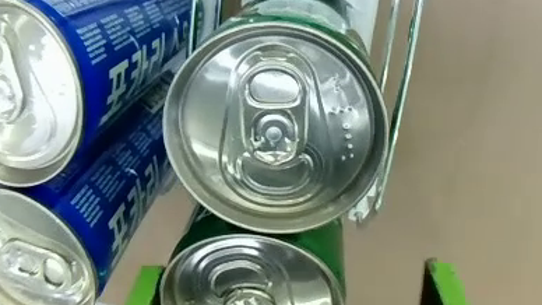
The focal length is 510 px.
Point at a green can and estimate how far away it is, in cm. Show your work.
Position in the image: (254, 302)
Opposite edges: (160, 284), (344, 303)
Span in pixels = sqrt((344 - 160)**2 + (303 - 284)**2) = 185 px
Actual span ~ 5.0 cm
Depth = focal length * actual span / span in pixels = 510 * 5.0 / 185 = 13.8 cm
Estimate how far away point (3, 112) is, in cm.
11.3
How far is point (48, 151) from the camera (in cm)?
11.7
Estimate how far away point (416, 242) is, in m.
0.289
